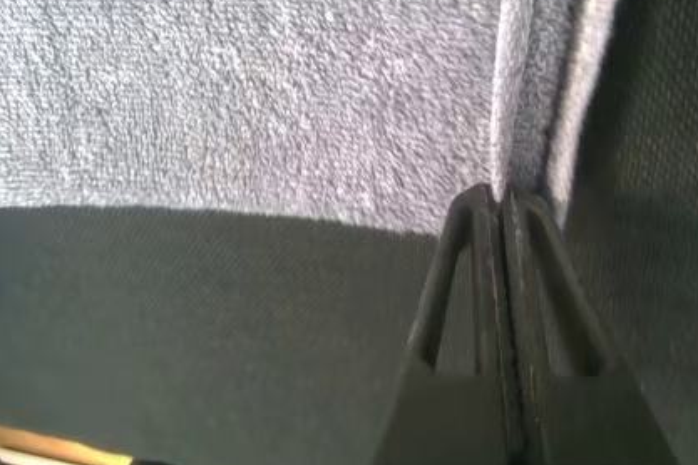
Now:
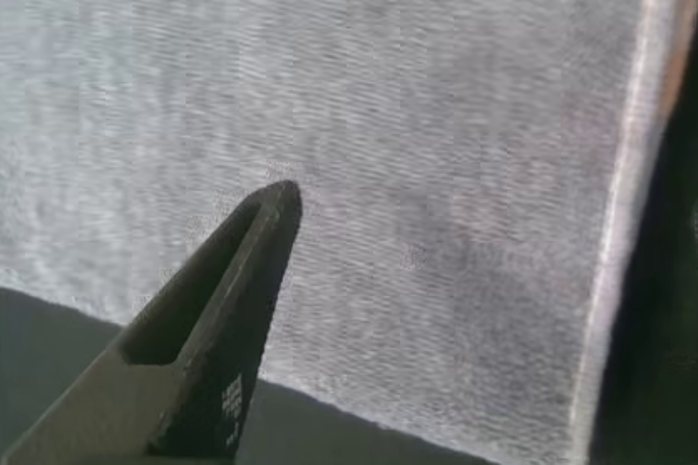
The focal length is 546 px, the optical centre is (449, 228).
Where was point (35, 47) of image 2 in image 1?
out of view
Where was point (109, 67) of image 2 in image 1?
out of view
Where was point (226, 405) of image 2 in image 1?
on the gripper
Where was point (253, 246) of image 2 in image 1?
on the gripper
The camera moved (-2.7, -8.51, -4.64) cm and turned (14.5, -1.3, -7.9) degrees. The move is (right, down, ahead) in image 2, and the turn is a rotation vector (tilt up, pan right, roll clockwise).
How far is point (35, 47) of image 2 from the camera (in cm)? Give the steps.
In image 1: out of view, so can't triangulate
Depth: about 19.5 cm
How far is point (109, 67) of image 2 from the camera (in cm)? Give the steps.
In image 1: out of view, so can't triangulate
Depth: about 18.5 cm
